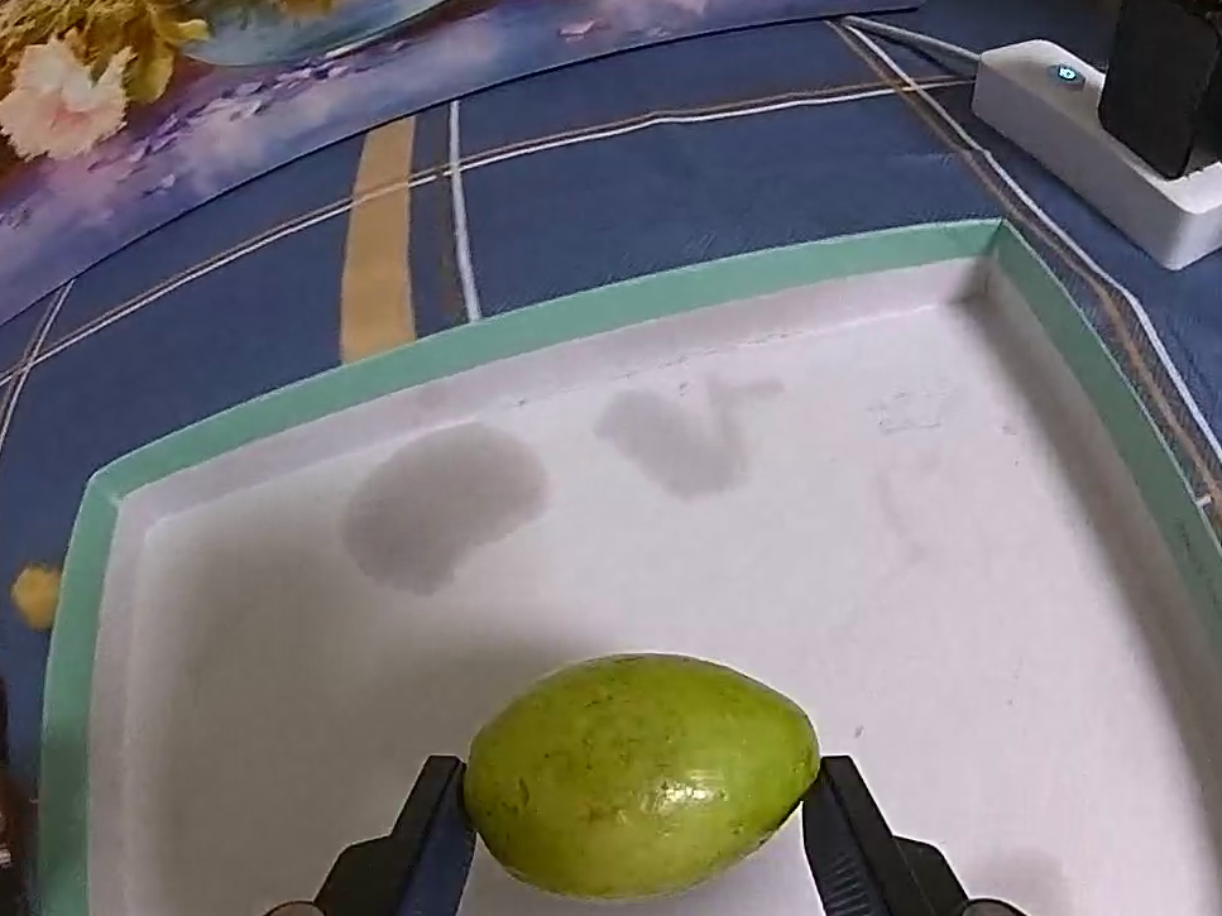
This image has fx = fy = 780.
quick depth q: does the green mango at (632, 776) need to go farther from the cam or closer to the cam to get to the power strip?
farther
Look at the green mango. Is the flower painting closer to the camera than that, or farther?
farther
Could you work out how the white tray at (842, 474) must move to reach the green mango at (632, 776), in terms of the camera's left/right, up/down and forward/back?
left: 5.3 cm, then down: 5.2 cm, then back: 9.0 cm
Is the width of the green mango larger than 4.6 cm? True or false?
false
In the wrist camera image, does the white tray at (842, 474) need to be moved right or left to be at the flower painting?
left
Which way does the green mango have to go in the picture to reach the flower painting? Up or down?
up
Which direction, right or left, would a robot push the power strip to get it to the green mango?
left
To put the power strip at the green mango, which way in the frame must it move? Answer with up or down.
down
